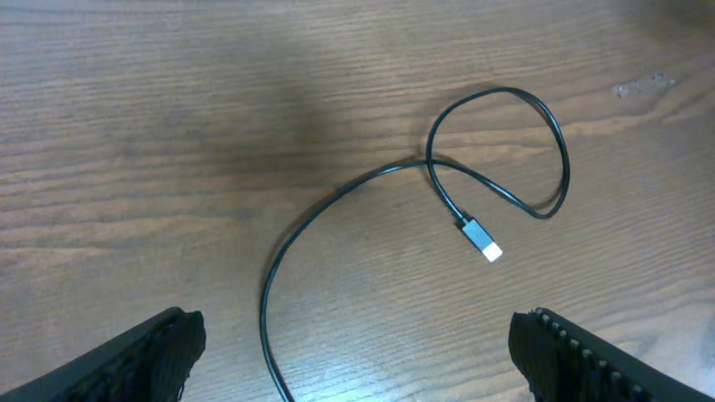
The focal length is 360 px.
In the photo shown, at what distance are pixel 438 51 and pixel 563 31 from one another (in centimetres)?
14.9

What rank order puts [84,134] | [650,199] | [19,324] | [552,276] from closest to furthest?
[19,324] → [84,134] → [552,276] → [650,199]

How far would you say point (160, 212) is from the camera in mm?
265

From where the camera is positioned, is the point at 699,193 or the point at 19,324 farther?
the point at 699,193

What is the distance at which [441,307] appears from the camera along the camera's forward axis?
11.16 inches

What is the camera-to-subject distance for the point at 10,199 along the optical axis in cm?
25.1

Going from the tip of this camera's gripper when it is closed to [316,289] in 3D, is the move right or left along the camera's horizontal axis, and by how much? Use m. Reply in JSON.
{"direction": "left", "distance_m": 0.032}

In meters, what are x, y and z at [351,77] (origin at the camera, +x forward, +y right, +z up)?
(0.322, -0.008, 0.110)

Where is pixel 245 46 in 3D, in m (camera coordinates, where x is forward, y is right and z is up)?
(0.312, -0.099, 0.134)

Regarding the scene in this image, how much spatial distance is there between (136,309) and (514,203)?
30.5 cm

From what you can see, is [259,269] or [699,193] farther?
[699,193]

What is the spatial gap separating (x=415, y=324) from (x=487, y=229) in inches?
3.98

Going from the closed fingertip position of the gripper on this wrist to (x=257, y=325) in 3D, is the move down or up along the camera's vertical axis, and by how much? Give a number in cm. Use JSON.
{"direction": "down", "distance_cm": 5.5}

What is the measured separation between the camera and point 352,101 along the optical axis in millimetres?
316

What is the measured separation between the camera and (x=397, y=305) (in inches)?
10.95

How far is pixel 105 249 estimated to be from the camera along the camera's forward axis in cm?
25.3

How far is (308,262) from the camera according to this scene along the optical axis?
0.902 feet

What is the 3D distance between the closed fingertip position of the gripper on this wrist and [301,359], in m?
0.18

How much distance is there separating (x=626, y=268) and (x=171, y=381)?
36.7 cm

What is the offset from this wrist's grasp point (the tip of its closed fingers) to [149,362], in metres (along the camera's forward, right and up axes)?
(-0.014, -0.047, -0.002)

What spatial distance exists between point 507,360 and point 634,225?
7.09 inches

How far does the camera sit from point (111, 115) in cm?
27.7

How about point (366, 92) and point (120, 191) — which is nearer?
point (120, 191)

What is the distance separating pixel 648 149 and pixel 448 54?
0.22m

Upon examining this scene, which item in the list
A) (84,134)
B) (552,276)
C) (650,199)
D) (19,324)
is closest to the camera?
(19,324)

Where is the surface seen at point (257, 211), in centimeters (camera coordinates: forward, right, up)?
(27.8, -7.9, -0.8)

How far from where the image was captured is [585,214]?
0.33 metres
